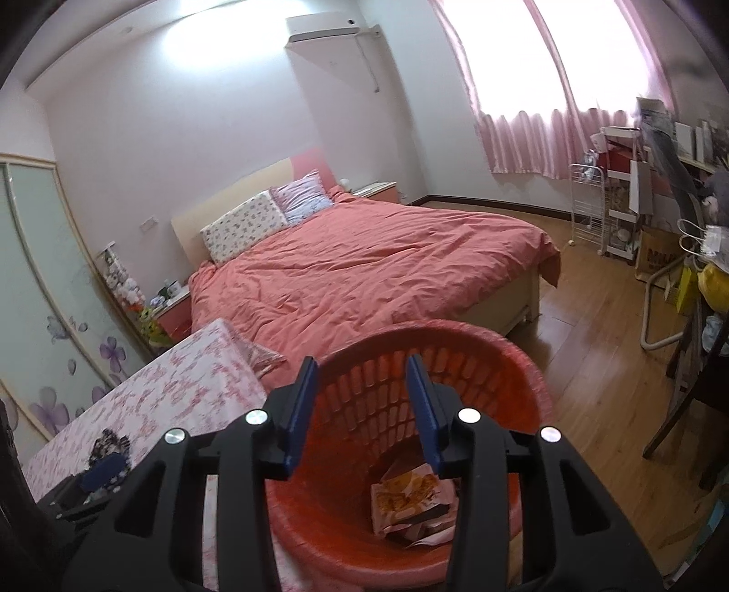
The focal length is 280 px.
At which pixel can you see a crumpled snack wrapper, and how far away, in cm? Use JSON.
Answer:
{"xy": [409, 496], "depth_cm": 30.4}

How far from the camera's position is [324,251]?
4.797 ft

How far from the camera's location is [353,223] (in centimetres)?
164.0

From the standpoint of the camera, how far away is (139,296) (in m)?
1.84

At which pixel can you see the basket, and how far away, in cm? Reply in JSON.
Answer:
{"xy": [501, 364], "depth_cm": 24.6}

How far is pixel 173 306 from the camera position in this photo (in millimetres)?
1835

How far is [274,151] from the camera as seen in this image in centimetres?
219.7

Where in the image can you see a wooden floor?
(606, 373)

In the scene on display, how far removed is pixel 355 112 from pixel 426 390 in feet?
9.91

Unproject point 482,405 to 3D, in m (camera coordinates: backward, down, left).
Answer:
(-0.309, 0.134, -0.149)

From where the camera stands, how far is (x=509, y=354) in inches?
9.23

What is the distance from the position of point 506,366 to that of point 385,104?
3154 mm

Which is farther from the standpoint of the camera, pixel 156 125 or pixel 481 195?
pixel 481 195

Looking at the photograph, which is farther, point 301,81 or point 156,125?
point 301,81

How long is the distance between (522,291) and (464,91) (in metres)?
2.02

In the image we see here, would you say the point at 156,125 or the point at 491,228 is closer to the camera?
the point at 491,228

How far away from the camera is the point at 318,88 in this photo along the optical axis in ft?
7.07

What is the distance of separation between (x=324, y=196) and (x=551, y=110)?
2.01m

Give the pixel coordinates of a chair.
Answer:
[697,377]

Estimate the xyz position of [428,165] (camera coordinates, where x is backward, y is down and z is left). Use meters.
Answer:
(-2.837, -1.483, -0.738)

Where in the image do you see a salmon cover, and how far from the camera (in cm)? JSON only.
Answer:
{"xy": [373, 273], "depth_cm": 102.1}

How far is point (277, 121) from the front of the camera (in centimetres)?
210.5
